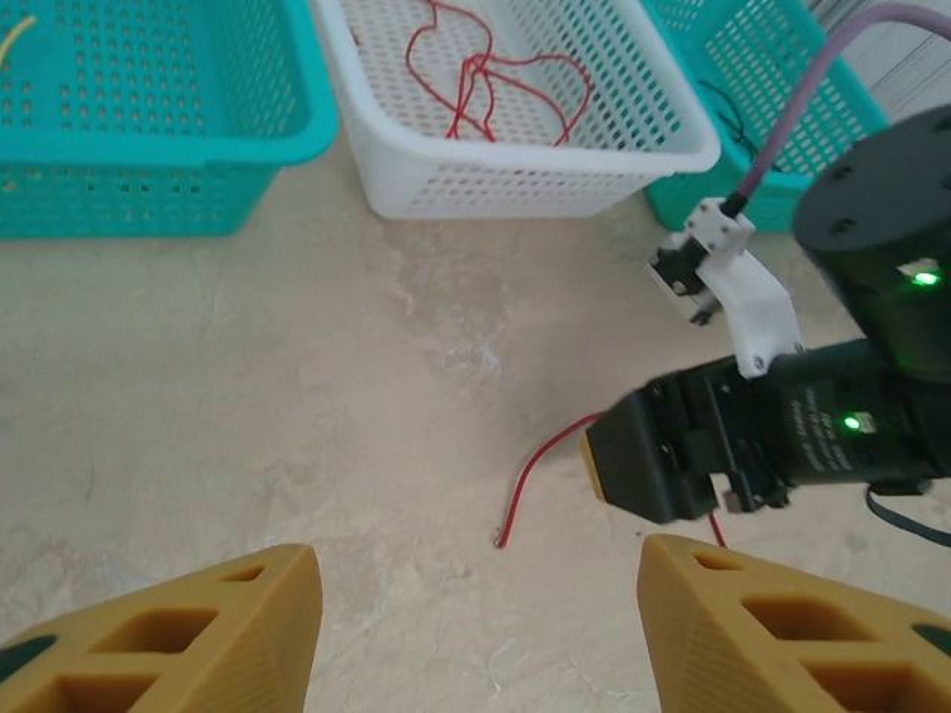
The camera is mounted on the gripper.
- To avoid the teal basket near [153, 115], does the gripper go right or left?
A. right
B. left
- A
- Which way along the left-right axis of the frame is the hand from the white basket near [645, 129]?
A. right
B. left
- B
- up or down in the image to move the gripper toward the teal basket near [153, 115]?
A. up
B. down
- A
